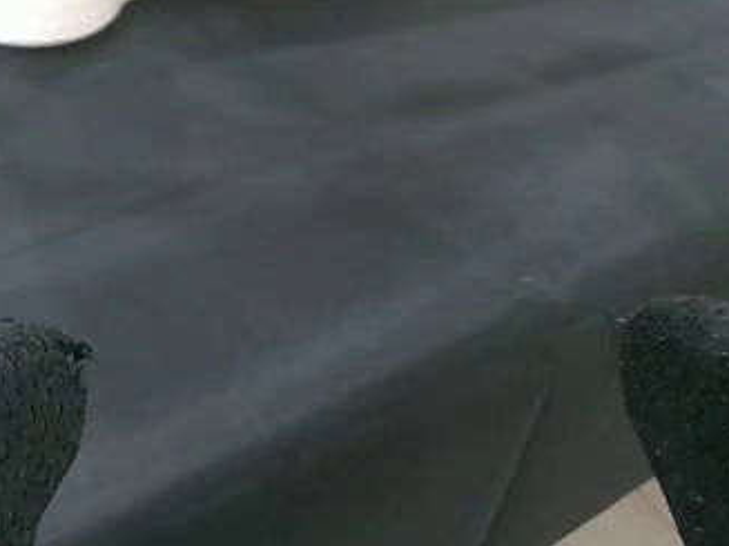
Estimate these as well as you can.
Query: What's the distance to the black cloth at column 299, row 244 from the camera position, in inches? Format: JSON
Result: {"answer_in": 7.8}
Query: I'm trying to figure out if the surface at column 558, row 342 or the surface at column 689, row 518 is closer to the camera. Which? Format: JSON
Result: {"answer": "surface at column 689, row 518"}
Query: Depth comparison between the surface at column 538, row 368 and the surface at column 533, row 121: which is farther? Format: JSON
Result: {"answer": "surface at column 533, row 121"}
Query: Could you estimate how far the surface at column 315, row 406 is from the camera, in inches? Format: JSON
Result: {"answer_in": 6.7}
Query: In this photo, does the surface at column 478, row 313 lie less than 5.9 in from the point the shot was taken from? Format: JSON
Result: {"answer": false}
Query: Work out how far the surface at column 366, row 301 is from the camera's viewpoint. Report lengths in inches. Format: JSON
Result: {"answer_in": 7.5}
